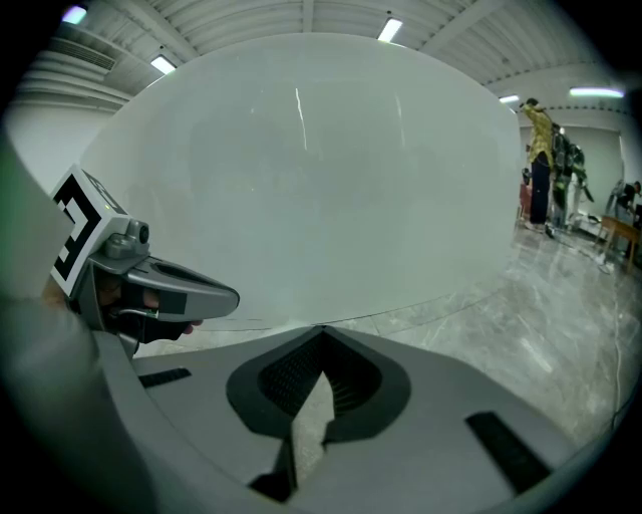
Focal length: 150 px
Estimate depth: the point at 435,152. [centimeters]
19.9

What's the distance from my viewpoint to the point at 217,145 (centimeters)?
16.9

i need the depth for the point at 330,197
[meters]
0.225

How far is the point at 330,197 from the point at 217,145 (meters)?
0.193

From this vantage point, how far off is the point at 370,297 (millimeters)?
317

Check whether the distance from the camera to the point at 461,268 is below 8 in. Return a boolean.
false

